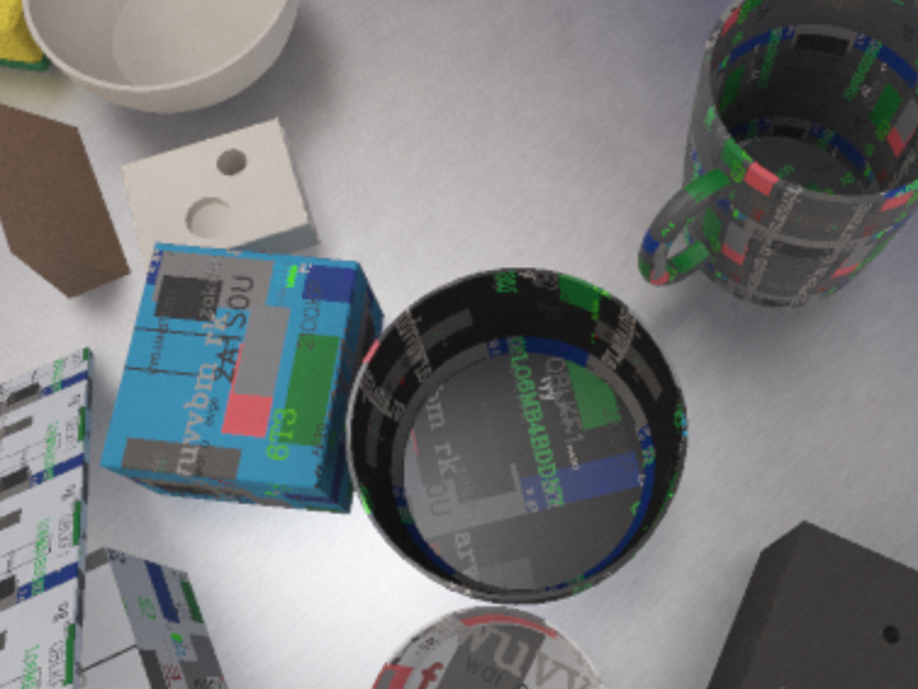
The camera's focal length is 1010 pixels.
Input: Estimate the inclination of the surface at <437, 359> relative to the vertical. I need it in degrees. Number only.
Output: 11
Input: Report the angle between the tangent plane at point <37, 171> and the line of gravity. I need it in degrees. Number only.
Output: 30
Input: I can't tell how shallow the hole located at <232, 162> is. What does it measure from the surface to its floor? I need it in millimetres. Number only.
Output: 17
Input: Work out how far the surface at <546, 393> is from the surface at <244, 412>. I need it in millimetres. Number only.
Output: 113
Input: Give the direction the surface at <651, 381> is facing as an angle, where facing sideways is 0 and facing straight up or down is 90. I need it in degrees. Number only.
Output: 5
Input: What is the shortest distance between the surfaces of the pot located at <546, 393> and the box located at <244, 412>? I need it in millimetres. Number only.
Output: 9
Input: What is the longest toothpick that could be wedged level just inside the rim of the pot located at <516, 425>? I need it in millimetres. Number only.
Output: 105
